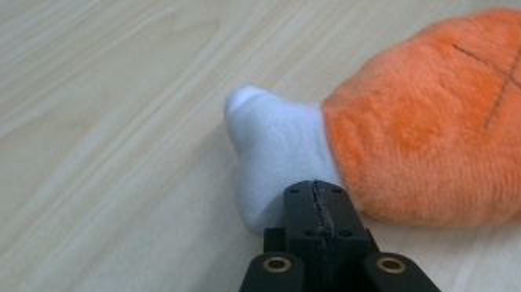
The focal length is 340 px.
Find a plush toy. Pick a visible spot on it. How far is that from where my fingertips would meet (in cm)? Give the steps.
Where the fingertips would meet: at (311, 211), depth ≈ 11.4 cm
Plush toy: at (462, 137), depth ≈ 10.4 cm
Forward = object depth - fingertip depth = 10.4 - 11.4 = -1.0 cm
Right of the fingertips ≈ 4.5 cm
Down from the fingertips ≈ -2.3 cm
Total distance = sqrt(forward^2 + right^2 + down^2) = sqrt((-1.0)^2 + 4.5^2 + (-2.3)^2) = 5.2 cm
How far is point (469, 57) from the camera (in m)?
0.107
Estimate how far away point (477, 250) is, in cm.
12.9
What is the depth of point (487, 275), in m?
0.125
